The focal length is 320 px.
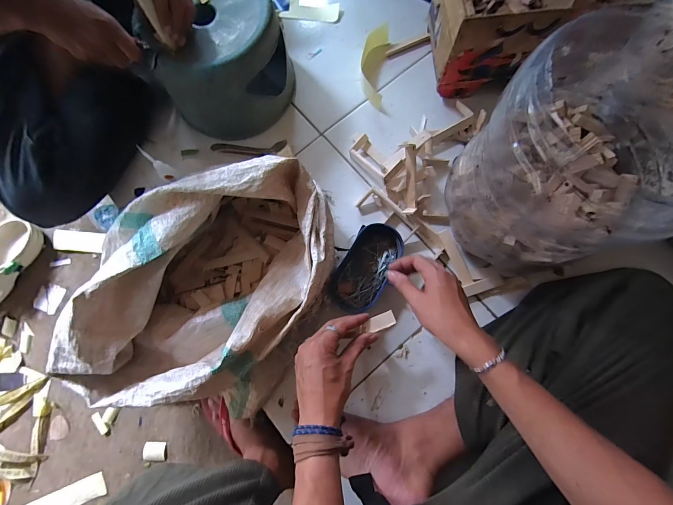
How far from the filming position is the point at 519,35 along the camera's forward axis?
20.28 inches

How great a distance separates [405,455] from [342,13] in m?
0.84

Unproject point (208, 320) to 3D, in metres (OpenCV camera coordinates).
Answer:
(-0.190, 0.101, 0.479)

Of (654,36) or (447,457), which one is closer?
(654,36)

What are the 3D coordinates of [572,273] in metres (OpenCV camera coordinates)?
(0.405, 0.035, 0.555)

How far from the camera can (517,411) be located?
0.34 metres

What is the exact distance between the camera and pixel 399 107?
63.6 cm

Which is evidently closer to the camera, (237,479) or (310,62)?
(237,479)

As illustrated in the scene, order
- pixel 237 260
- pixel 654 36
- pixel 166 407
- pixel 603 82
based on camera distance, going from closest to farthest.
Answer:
pixel 654 36
pixel 603 82
pixel 237 260
pixel 166 407

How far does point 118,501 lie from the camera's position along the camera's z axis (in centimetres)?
39.7

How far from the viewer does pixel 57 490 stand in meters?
0.65

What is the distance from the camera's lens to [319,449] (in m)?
0.34

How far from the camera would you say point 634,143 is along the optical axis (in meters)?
0.44

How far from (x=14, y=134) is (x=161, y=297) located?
32.6 centimetres

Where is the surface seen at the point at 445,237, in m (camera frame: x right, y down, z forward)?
(0.190, -0.027, 0.564)

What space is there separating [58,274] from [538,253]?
0.94 metres

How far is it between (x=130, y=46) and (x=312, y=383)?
21.25 inches

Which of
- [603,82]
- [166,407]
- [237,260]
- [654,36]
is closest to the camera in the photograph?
[654,36]

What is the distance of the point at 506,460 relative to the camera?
38.4 cm

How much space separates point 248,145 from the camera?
62.2cm

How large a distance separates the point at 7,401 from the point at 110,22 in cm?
79.2

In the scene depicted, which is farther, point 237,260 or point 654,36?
point 237,260

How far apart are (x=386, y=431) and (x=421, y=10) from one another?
798 millimetres
